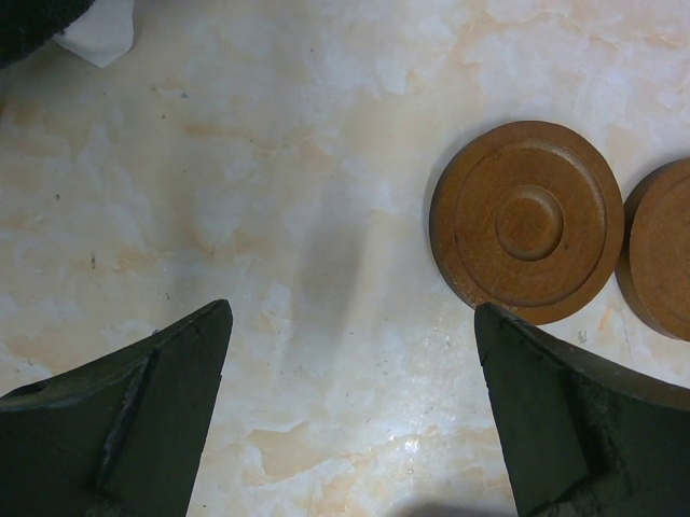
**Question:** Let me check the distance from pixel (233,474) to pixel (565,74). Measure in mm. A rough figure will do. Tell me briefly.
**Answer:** Straight-line distance, pixel (233,474) to pixel (565,74): 281 millimeters.

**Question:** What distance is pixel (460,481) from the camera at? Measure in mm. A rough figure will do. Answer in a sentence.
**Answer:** The scene depth at pixel (460,481) is 232 millimeters.

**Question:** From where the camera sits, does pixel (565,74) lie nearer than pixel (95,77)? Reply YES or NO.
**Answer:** NO

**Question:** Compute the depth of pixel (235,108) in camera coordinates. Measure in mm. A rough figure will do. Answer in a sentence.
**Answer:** The range from the camera to pixel (235,108) is 209 millimeters.

